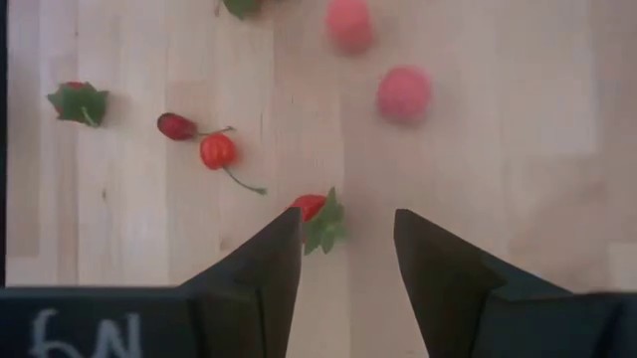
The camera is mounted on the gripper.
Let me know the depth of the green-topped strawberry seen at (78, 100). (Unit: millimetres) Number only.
245
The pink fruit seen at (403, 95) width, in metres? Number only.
0.030
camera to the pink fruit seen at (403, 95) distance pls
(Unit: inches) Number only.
7.0
